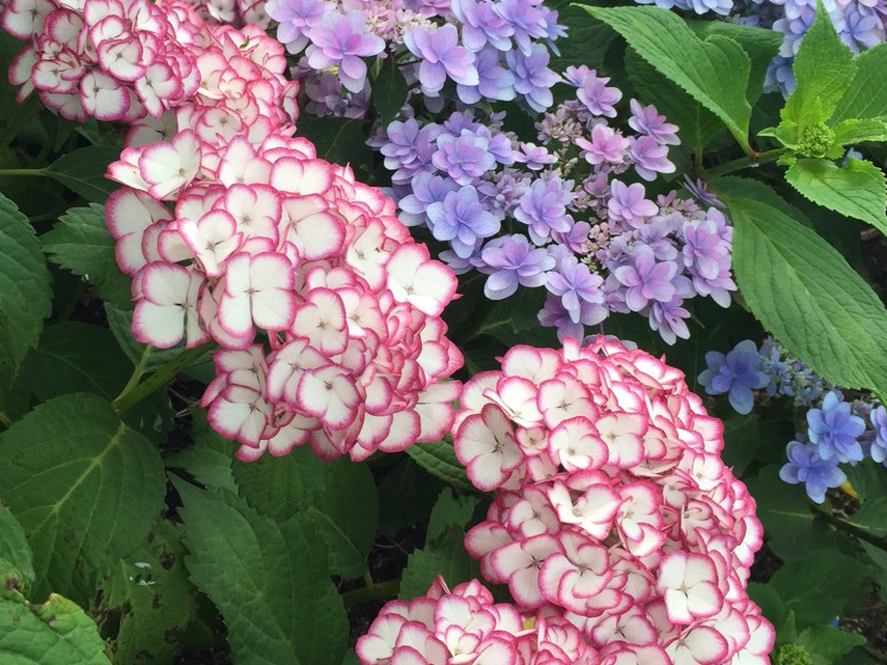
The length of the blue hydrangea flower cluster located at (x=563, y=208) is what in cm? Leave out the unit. 18.1
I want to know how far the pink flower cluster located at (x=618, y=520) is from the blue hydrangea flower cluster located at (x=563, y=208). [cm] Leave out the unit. 21.4
